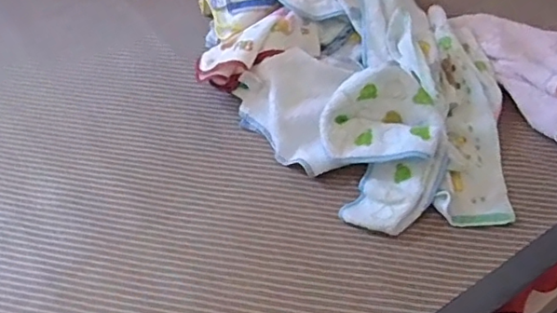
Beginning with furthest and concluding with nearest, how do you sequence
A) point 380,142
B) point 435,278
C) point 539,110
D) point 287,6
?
1. point 287,6
2. point 539,110
3. point 380,142
4. point 435,278

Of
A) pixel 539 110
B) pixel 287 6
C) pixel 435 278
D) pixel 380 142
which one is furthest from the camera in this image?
pixel 287 6

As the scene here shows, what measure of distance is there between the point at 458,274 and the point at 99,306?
444 mm

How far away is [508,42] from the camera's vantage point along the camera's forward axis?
92.8 cm

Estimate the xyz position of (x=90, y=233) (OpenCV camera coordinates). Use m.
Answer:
(-0.247, 0.103, 0.761)

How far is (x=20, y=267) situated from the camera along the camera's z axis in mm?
734

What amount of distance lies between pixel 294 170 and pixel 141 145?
23.9 cm

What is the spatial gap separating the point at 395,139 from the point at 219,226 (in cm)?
26.4

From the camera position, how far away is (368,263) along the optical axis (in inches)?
27.45

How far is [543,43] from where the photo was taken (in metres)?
0.939

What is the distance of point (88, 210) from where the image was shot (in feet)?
2.567

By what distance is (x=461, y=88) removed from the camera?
34.01 inches

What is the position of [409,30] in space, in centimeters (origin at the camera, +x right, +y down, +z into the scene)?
(20.2, -19.2, 85.6)

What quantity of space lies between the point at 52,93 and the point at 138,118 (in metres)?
0.147

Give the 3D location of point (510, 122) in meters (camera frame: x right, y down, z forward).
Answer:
(0.357, -0.052, 0.838)

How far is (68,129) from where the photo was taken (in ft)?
2.878

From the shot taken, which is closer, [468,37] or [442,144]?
[442,144]

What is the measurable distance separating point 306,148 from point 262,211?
4.35 inches

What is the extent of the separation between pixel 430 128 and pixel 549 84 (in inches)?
9.04

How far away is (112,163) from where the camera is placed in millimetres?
838

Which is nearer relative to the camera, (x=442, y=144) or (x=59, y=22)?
(x=442, y=144)

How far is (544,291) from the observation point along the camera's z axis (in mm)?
767
